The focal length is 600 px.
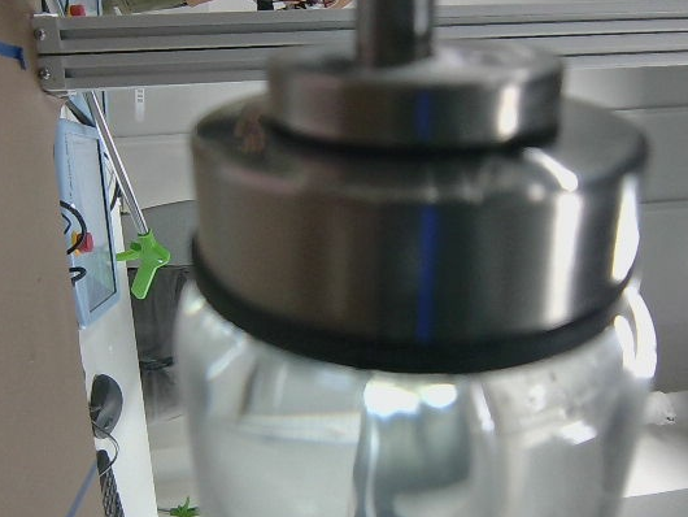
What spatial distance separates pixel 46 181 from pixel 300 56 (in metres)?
0.251

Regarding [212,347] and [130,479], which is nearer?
[212,347]

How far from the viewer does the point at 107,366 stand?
3.414 feet

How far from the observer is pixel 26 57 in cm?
48.0

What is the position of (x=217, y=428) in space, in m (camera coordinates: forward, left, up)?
(0.280, 0.059, -0.079)

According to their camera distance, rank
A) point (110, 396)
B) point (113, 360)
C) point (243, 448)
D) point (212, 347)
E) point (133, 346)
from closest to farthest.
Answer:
point (243, 448)
point (212, 347)
point (110, 396)
point (113, 360)
point (133, 346)

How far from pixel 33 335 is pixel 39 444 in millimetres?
87

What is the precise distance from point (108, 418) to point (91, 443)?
37.5 cm

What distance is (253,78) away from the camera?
1.747ft

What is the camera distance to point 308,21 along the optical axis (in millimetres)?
527

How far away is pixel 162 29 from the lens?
0.509 m

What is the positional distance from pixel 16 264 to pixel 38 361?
0.278 ft

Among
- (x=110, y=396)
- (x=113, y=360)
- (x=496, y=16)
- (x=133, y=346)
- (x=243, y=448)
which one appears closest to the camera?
(x=243, y=448)

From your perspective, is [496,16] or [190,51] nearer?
[190,51]

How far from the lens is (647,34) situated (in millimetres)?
586

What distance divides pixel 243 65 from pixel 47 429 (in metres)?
0.351

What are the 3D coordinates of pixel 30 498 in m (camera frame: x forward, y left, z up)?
(0.453, 0.237, -0.181)

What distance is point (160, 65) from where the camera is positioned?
0.516m

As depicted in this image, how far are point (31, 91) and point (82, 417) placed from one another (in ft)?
1.020

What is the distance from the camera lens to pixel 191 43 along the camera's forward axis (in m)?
0.516

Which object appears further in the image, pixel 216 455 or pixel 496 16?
pixel 496 16

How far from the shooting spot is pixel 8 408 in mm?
424

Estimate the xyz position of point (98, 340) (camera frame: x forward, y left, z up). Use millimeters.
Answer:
(1000, 412, -138)
